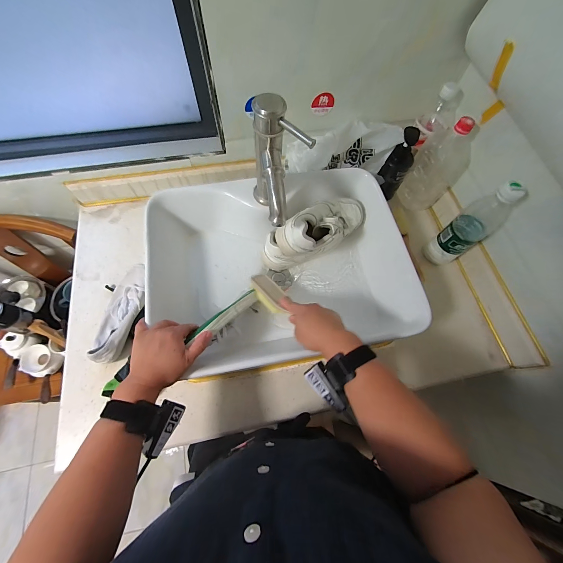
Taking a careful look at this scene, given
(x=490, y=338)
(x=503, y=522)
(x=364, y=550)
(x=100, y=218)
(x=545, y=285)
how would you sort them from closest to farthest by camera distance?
(x=364, y=550) → (x=503, y=522) → (x=545, y=285) → (x=490, y=338) → (x=100, y=218)

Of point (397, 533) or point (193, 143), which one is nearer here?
point (397, 533)

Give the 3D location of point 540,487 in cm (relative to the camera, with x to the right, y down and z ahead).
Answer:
(54.9, 43.6, 56.3)

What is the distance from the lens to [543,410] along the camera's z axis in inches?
21.24

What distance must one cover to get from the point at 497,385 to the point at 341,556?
67.2 centimetres

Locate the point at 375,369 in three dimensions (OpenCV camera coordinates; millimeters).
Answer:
(115, 107, 323)

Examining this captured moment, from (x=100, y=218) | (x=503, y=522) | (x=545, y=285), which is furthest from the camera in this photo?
(x=100, y=218)

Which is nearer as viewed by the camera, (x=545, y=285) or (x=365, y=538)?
(x=365, y=538)

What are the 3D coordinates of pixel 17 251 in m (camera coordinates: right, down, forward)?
(-0.780, -0.088, 0.784)

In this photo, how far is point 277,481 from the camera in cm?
23.4

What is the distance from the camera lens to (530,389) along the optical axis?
0.56 m

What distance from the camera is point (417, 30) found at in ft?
1.60

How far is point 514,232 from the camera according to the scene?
0.54 m

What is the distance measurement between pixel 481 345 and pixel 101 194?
0.94 meters

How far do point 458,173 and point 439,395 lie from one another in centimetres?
60.9

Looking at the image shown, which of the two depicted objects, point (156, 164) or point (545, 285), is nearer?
point (545, 285)

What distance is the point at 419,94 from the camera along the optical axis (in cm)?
58.6

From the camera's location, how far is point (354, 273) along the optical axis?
586 millimetres

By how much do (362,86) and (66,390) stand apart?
2.752ft

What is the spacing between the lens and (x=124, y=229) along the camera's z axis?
25.21 inches

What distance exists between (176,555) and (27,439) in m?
1.58

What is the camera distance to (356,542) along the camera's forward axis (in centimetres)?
17.3

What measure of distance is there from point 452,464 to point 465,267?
518 millimetres
